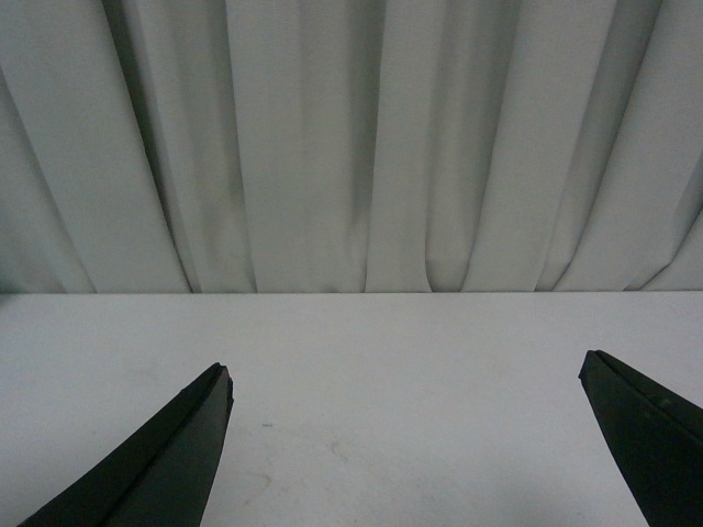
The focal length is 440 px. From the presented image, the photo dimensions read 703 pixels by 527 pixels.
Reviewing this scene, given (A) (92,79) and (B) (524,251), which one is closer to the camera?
(A) (92,79)

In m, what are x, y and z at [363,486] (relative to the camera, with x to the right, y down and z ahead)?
(0.009, 0.175, 0.350)

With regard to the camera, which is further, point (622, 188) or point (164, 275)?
point (164, 275)

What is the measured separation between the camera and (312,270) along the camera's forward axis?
1.849 ft

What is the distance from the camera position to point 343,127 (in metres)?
0.45

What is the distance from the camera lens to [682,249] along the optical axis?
536 mm

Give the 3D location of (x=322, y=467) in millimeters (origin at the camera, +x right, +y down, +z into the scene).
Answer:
(-25, 167, 366)

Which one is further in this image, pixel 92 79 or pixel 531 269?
pixel 531 269

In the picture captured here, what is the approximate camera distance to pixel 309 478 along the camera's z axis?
35.7 centimetres

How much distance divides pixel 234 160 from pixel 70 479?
0.34 metres

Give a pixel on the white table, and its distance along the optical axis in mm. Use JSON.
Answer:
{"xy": [328, 329], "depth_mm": 525}

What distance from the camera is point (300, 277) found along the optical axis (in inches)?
22.43

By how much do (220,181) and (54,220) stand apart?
0.21 m

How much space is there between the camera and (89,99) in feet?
1.41

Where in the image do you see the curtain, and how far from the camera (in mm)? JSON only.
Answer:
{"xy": [352, 143], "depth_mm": 464}

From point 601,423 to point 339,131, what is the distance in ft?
1.33

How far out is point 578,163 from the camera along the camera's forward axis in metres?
0.48

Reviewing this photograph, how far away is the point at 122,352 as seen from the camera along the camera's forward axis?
49.5cm

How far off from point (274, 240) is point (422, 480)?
310 millimetres
